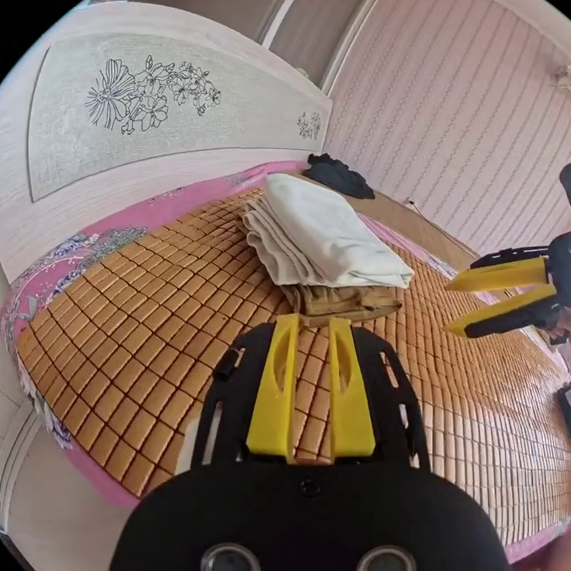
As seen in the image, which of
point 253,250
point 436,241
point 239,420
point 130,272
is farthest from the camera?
point 436,241

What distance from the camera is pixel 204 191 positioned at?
0.605m

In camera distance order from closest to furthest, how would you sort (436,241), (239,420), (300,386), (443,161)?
(239,420) → (300,386) → (436,241) → (443,161)

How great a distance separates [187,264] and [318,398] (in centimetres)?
29.1

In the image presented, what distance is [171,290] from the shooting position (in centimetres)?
30.3

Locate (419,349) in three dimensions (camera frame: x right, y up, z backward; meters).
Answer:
(0.249, -0.114, -0.341)

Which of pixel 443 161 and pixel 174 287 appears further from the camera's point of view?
pixel 443 161

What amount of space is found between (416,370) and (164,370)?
14.36 inches

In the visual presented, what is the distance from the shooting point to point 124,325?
238mm

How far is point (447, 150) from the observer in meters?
1.183

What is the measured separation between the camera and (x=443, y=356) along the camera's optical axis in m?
0.341

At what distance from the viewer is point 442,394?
0.884ft

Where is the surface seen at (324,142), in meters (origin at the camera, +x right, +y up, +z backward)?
(0.269, 1.153, -1.541)

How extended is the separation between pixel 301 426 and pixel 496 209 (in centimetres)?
209.2

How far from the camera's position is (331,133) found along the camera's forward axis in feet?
4.895

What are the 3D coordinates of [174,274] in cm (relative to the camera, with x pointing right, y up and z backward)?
(-17.6, 2.1, -32.7)

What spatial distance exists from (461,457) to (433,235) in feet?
4.191

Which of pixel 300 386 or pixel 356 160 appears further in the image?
pixel 356 160

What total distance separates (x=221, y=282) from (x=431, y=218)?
1.820 m

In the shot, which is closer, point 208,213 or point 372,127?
point 208,213

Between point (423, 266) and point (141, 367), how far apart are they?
2.655ft

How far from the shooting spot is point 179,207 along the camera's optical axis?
502 millimetres

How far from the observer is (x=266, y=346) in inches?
3.72
